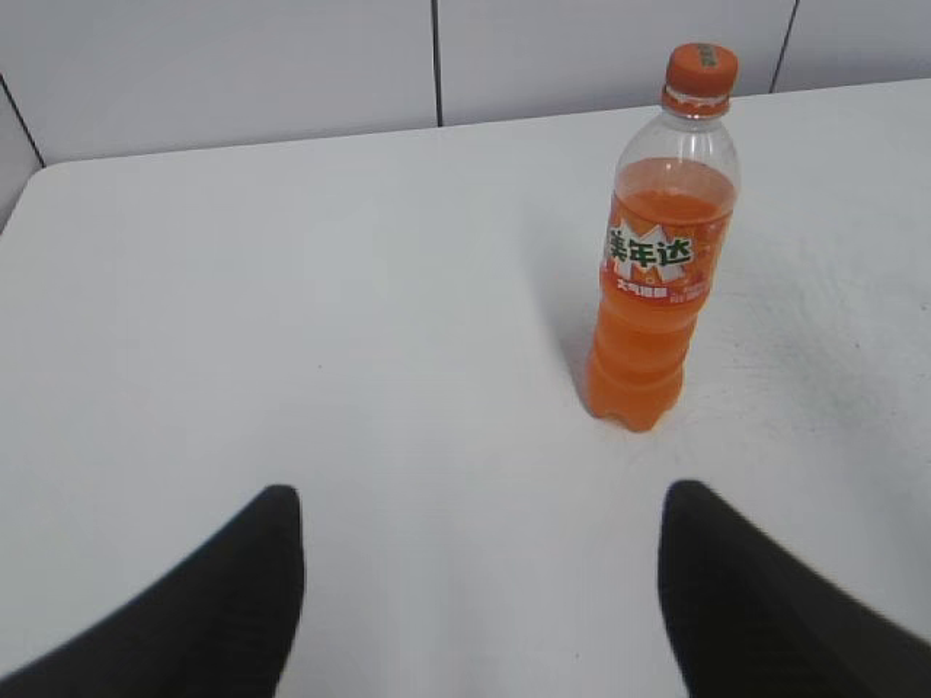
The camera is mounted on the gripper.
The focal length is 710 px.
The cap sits 31.8 centimeters from the camera.
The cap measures 3.1 centimeters across.
